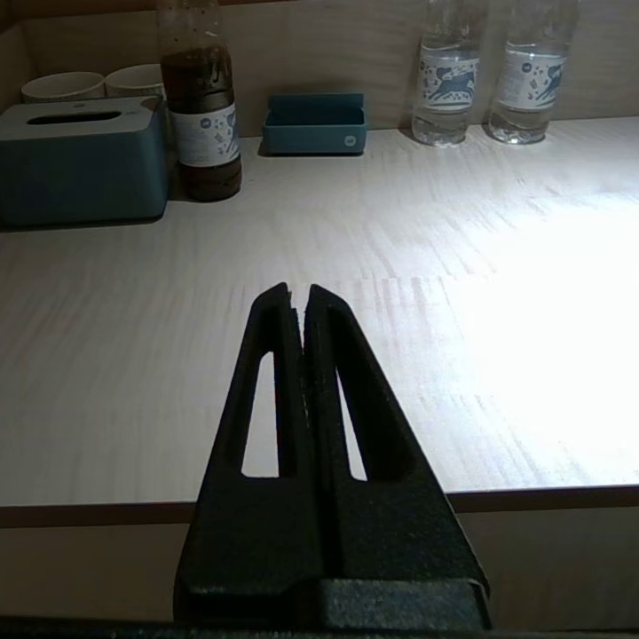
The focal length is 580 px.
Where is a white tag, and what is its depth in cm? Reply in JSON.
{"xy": [203, 131], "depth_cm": 53.5}
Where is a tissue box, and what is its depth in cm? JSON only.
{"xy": [69, 153], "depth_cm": 51.0}
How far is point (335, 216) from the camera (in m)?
0.54
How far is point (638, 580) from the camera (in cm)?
36.2
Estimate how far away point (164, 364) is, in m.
0.40
